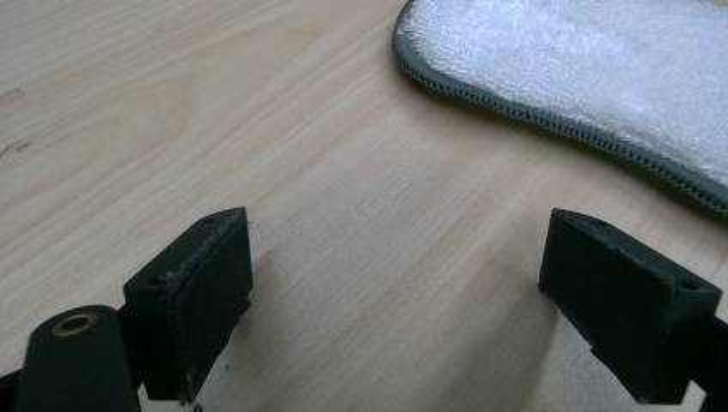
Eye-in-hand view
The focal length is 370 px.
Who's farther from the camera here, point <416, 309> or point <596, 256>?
Point <416, 309>.
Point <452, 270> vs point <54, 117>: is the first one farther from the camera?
Nope.
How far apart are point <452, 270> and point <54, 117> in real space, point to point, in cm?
14.6 cm.
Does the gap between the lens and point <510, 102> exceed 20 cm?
Nope.
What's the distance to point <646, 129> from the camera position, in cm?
12.0 cm.
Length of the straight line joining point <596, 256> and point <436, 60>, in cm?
8.8 cm.
